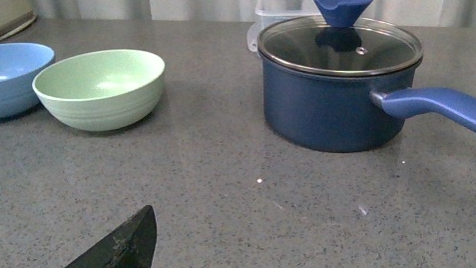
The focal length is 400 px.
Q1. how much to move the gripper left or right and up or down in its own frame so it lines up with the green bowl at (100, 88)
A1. 0.224 m left / 0.128 m down.

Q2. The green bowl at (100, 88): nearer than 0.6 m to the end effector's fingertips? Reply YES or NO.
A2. YES.

